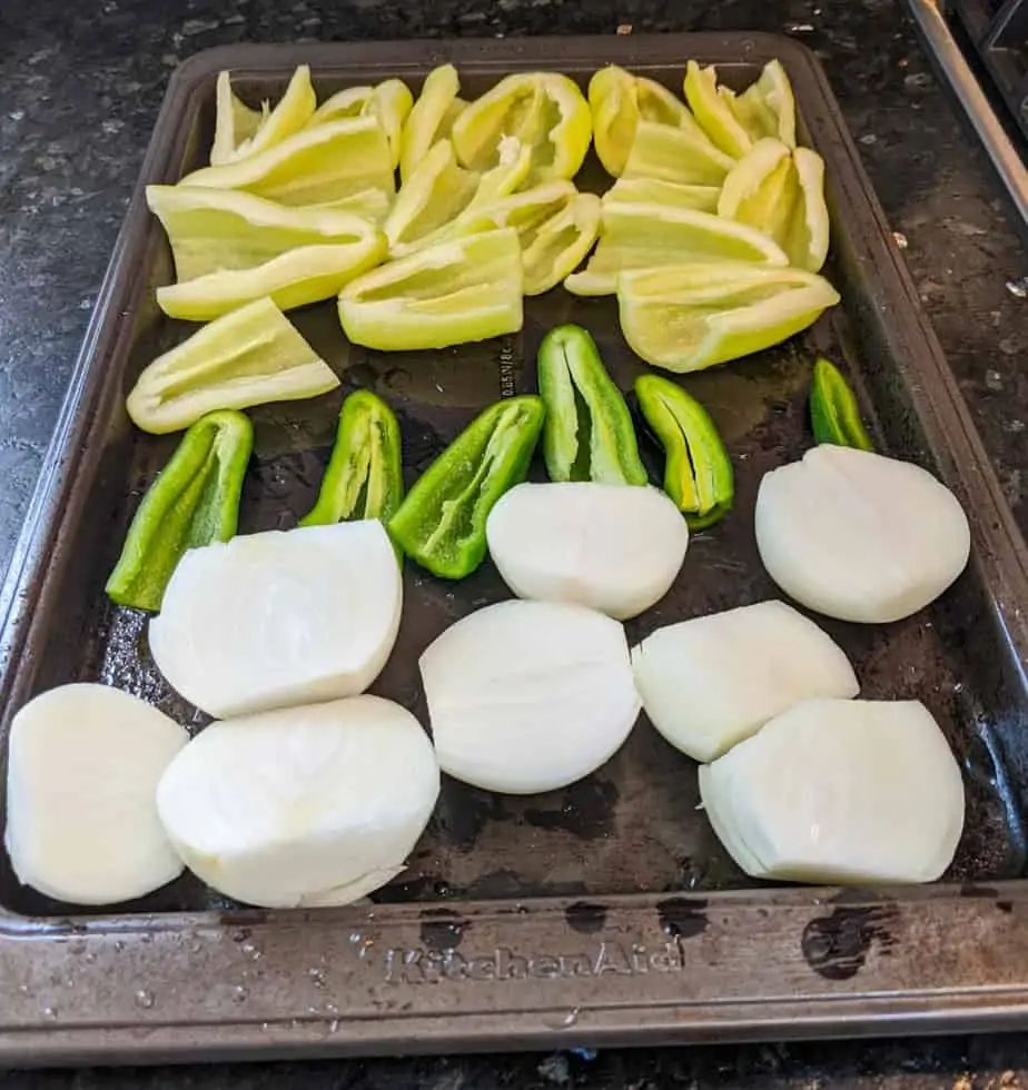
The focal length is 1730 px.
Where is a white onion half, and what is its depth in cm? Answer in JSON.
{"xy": [302, 801], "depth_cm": 51.1}
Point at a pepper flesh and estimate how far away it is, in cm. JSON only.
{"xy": [184, 507], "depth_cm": 60.6}
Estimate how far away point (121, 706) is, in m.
0.544
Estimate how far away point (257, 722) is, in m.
0.537
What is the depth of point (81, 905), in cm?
51.5
